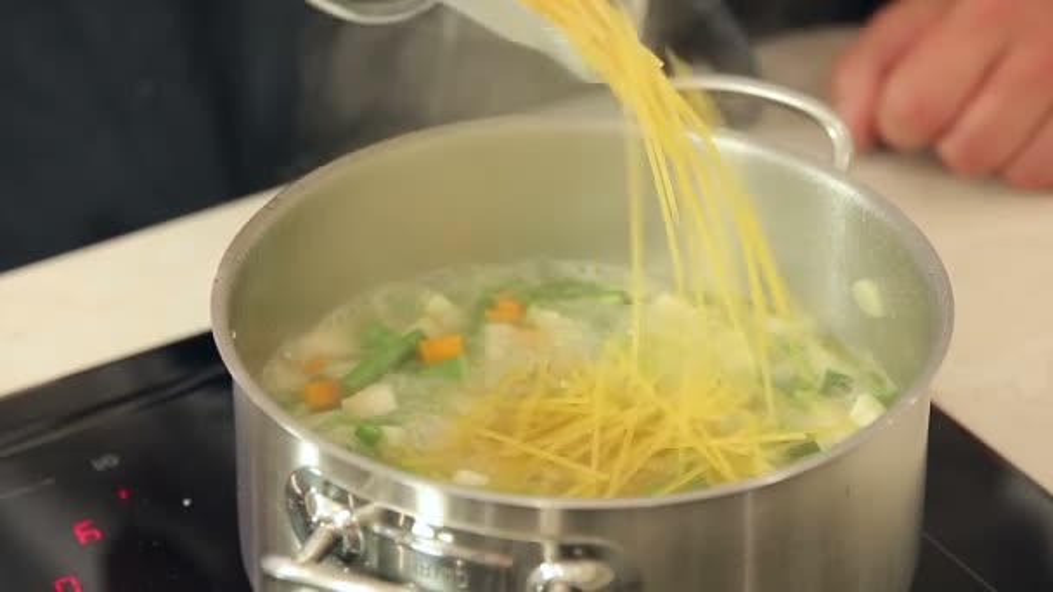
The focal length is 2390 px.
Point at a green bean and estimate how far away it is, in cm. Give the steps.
Location: (381, 362)
Edge pixels: (343, 386), (423, 333)
Size in pixels = √((423 - 343)² + (386 - 333)²) = 96 px
Real size ≈ 3.5 cm
Depth = focal length × real size / size in pixels = 2390 × 3.5 / 96 = 87.1 cm
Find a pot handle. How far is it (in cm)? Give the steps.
Location: (781, 101)
Edge pixels: (678, 77), (851, 137)
Size in pixels = √((851 - 678)² + (137 - 77)²) = 183 px
Real size ≈ 6.6 cm
Depth = focal length × real size / size in pixels = 2390 × 6.6 / 183 = 86.2 cm
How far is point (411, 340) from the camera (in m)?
0.891
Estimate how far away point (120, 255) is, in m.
0.966
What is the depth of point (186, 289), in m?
0.942
